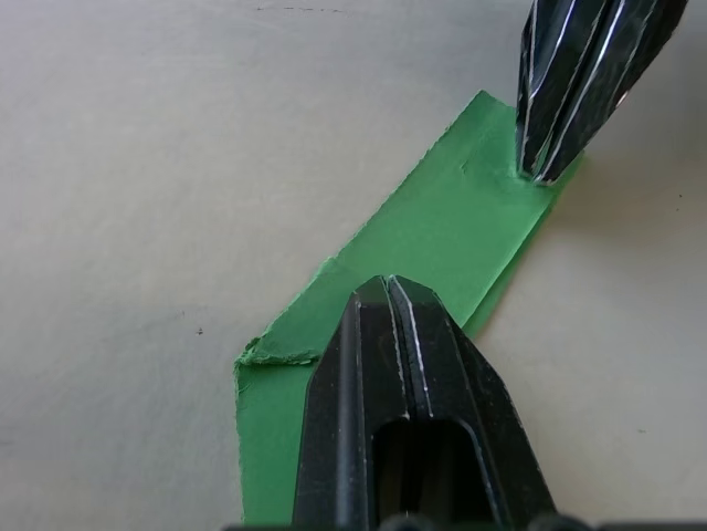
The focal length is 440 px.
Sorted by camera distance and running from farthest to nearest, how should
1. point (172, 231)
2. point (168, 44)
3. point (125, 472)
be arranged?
point (168, 44)
point (172, 231)
point (125, 472)

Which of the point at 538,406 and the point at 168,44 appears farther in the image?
the point at 168,44

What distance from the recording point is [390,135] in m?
0.12

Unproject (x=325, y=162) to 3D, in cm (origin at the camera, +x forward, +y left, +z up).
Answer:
(11.8, 0.8, 2.8)

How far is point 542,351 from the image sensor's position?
97 mm

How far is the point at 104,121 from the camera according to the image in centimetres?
12.4

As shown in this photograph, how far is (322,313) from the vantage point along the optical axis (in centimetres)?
9.8

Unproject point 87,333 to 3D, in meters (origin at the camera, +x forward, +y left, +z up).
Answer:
(0.093, 0.058, -0.015)

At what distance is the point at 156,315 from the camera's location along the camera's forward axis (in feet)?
0.32

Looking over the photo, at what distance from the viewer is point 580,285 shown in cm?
10.5

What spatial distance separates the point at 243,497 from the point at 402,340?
0.142 feet

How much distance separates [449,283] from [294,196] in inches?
1.77

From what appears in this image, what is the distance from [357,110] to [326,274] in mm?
54

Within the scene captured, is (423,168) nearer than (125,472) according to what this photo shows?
No

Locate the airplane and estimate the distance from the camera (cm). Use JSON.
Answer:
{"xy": [442, 238], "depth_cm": 11.0}

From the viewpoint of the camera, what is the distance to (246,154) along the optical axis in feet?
0.39

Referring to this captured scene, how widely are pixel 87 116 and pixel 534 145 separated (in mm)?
124

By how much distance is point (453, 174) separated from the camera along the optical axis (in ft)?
0.39
